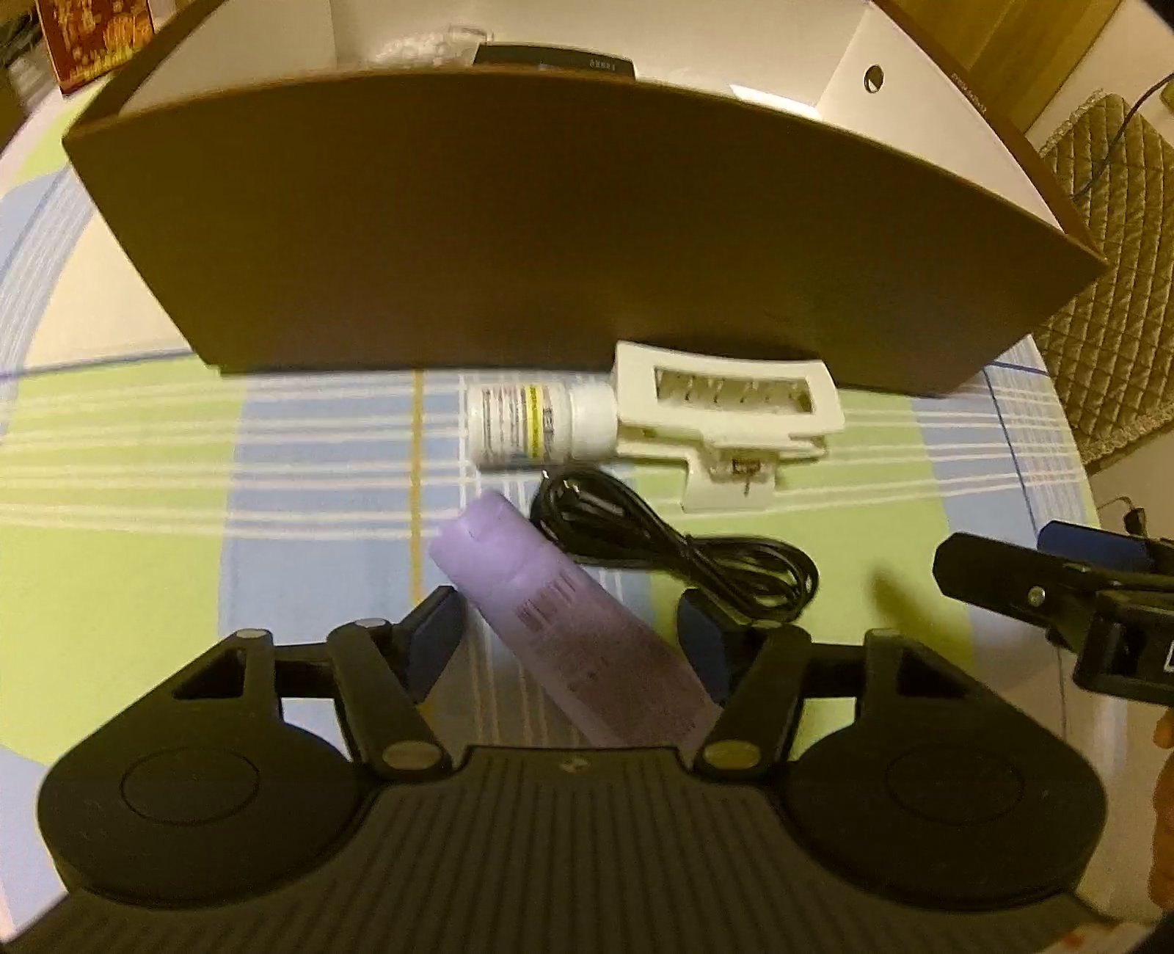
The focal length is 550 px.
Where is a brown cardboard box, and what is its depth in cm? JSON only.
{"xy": [511, 216], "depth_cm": 12.6}
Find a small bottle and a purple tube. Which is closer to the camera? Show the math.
Small bottle: pixel (519, 425), depth ≈ 16.6 cm
Purple tube: pixel (617, 680), depth ≈ 14.3 cm
Compare the depths: 14.3 < 16.6
Closer to the camera: purple tube
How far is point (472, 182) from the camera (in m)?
0.11
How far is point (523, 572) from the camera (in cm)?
14.7
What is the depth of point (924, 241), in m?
0.13
